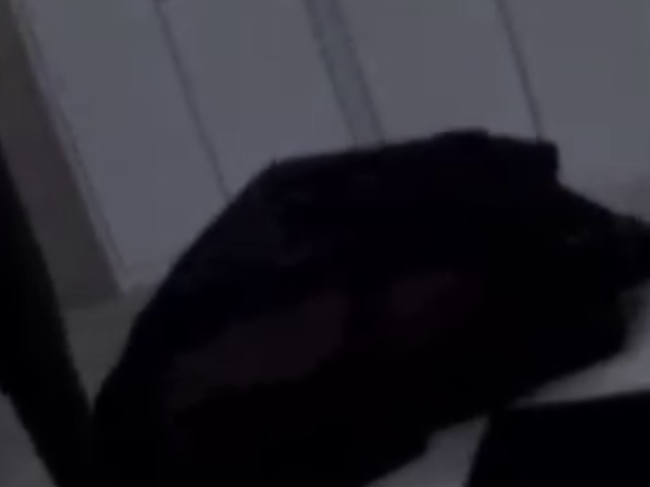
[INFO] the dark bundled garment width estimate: 40.4 cm
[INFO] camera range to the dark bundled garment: 81.9 cm
